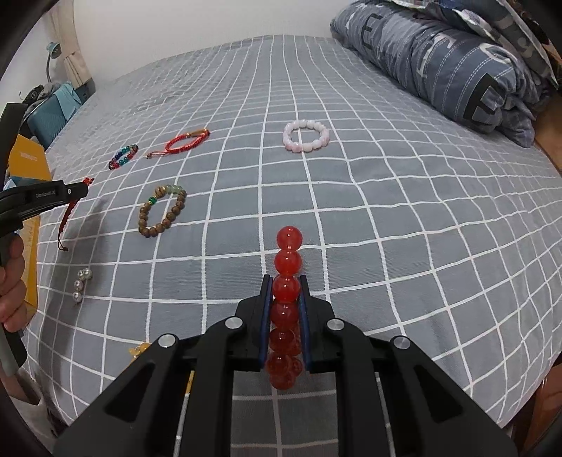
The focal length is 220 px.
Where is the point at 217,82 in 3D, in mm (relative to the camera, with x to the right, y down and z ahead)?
(-200, -426, 499)

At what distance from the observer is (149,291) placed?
14.9cm

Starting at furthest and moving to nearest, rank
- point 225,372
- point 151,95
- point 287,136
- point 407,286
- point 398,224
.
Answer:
point 151,95 → point 287,136 → point 398,224 → point 407,286 → point 225,372

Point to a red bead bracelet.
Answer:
(288, 260)

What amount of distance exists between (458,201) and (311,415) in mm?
250

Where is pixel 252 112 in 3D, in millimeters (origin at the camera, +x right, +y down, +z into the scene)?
(-59, -200, 330)

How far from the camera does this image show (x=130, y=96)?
22.56 inches

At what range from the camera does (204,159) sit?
9.61 inches

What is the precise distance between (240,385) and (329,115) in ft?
1.175

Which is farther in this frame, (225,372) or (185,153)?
(185,153)

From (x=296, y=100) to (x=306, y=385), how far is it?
0.423 meters

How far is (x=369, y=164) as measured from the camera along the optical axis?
0.744ft

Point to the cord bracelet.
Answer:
(69, 210)

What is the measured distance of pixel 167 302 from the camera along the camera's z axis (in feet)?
0.476

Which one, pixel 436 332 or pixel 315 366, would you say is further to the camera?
pixel 436 332

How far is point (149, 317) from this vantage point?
0.137 metres

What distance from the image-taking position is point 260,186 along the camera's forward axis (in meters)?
0.211

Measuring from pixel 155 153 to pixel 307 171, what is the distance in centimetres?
22.4

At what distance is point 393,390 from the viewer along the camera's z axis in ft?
0.158
